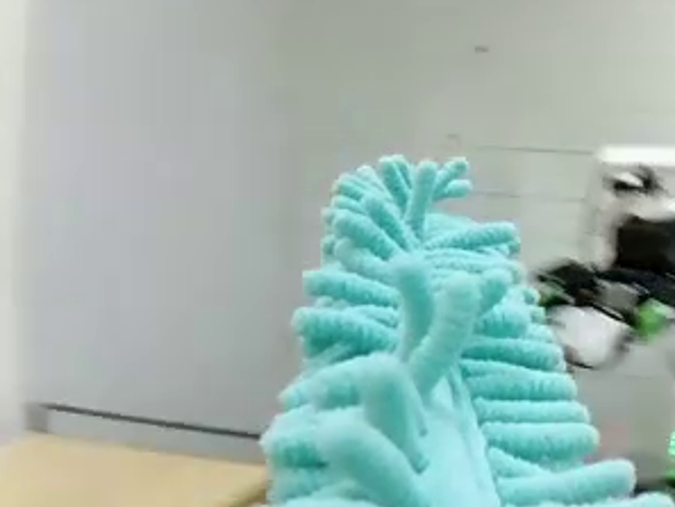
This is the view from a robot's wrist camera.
Say the depth of the spot at pixel column 146, row 399.
Answer: Looks like 8.3 ft.
The spot at pixel column 137, row 367 or the spot at pixel column 351, row 148, farther from camera?
Answer: That would be the spot at pixel column 351, row 148.
How far is the spot at pixel column 351, row 148 away from the spot at pixel column 60, row 42?
Answer: The distance is about 5.6 ft.
quick check: the spot at pixel column 507, row 19 or the spot at pixel column 60, row 42 closer to cam?
Answer: The spot at pixel column 60, row 42 is nearer.
Give me the depth of the spot at pixel column 73, row 376.
Answer: 7.0 ft.
I'd like the distance from the camera to the spot at pixel column 7, row 37.
Answer: The camera is 6.1 ft from the spot at pixel column 7, row 37.
In three-dimensional space, how far apart are the spot at pixel column 146, row 399 and the spot at pixel column 137, row 367?
Answer: That's roughly 0.4 ft.
